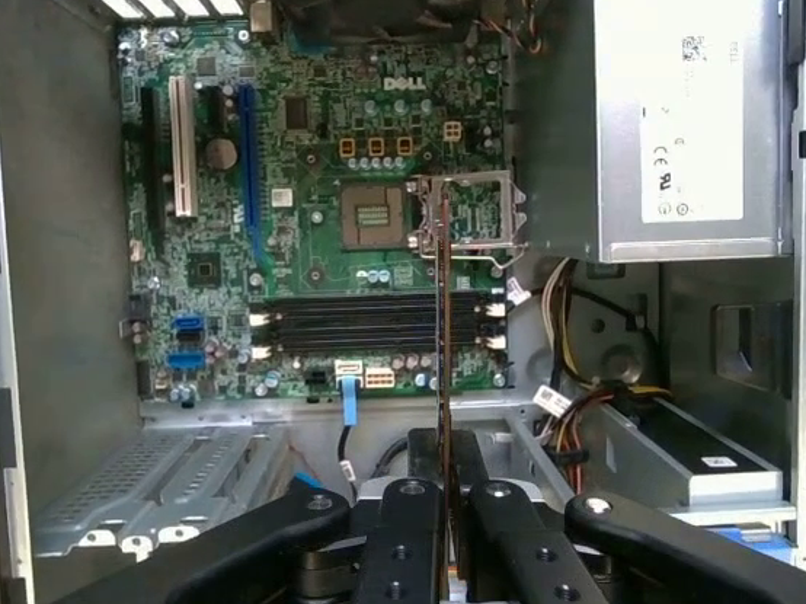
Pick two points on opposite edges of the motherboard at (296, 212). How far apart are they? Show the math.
Real span ~ 24.8 cm
Edge pixels: (128, 214), (517, 210)
Apparent span = sqrt((517 - 128)**2 + (214 - 210)**2) = 389 px
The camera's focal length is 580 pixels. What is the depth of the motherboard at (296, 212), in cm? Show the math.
Depth = focal length * real span / apparent span = 580 * 24.8 / 389 = 37.0 cm
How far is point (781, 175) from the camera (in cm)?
23.5
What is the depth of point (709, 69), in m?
0.232
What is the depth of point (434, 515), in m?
0.103
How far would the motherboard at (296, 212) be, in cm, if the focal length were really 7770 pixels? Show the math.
Depth = focal length * real span / apparent span = 7770 * 24.8 / 389 = 495.4 cm
